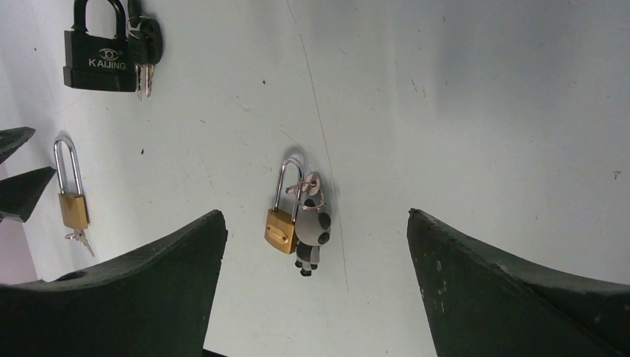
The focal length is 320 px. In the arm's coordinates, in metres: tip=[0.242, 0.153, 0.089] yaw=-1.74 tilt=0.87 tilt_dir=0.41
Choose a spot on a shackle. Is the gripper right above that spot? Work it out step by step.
Shackle: pixel (292, 160)
Where the gripper would land: (378, 188)
Gap right in the image: about -0.067 m
Gap up in the image: about 0.014 m
Image right, in the arm's axes = (cos(yaw), sin(yaw)) = (cos(-1.74), sin(-1.74)) = (-0.168, -0.986)
Image up, in the arm's axes = (-sin(yaw), cos(yaw)) = (0.986, -0.168)
Move = gap right * image right + gap up * image up = -0.067 * (-0.168, -0.986) + 0.014 * (0.986, -0.168) = (0.025, 0.064) m
Target = tip + move = (0.242, 0.153) + (0.025, 0.064) = (0.267, 0.217) m
Length of the move = sqrt(0.025^2 + 0.064^2) = 0.069 m
Lined up (within 0.02 m)? 0.069 >= 0.02, so no
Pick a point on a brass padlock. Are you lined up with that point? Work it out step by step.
Brass padlock: pixel (281, 237)
Where the gripper would land: (378, 188)
Gap right in the image: about -0.071 m
Gap up in the image: about -0.045 m
Image right, in the arm's axes = (cos(yaw), sin(yaw)) = (cos(-1.74), sin(-1.74)) = (-0.168, -0.986)
Image up, in the arm's axes = (-sin(yaw), cos(yaw)) = (0.986, -0.168)
Move = gap right * image right + gap up * image up = -0.071 * (-0.168, -0.986) + (-0.045) * (0.986, -0.168) = (-0.032, 0.078) m
Target = tip + move = (0.242, 0.153) + (-0.032, 0.078) = (0.210, 0.231) m
Length of the move = sqrt((-0.032)^2 + 0.078^2) = 0.084 m
Lined up (within 0.02 m)? 0.084 >= 0.02, so no
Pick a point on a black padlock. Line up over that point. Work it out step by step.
Black padlock: pixel (99, 63)
Where the gripper would land: (378, 188)
Gap right in the image: about -0.254 m
Gap up in the image: about 0.095 m
Image right, in the arm's axes = (cos(yaw), sin(yaw)) = (cos(-1.74), sin(-1.74)) = (-0.168, -0.986)
Image up, in the arm's axes = (-sin(yaw), cos(yaw)) = (0.986, -0.168)
Move = gap right * image right + gap up * image up = -0.254 * (-0.168, -0.986) + 0.095 * (0.986, -0.168) = (0.136, 0.234) m
Target = tip + move = (0.242, 0.153) + (0.136, 0.234) = (0.378, 0.387) m
Length of the move = sqrt(0.136^2 + 0.234^2) = 0.271 m
Already lined up (within 0.02 m)? 0.271 >= 0.02, so no
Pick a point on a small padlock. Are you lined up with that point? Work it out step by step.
Small padlock: pixel (70, 200)
Where the gripper would land: (378, 188)
Gap right in the image: about -0.435 m
Gap up in the image: about -0.065 m
Image right, in the arm's axes = (cos(yaw), sin(yaw)) = (cos(-1.74), sin(-1.74)) = (-0.168, -0.986)
Image up, in the arm's axes = (-sin(yaw), cos(yaw)) = (0.986, -0.168)
Move = gap right * image right + gap up * image up = -0.435 * (-0.168, -0.986) + (-0.065) * (0.986, -0.168) = (0.009, 0.440) m
Target = tip + move = (0.242, 0.153) + (0.009, 0.440) = (0.251, 0.593) m
Length of the move = sqrt(0.009^2 + 0.440^2) = 0.440 m
Lined up (within 0.02 m)? 0.440 >= 0.02, so no
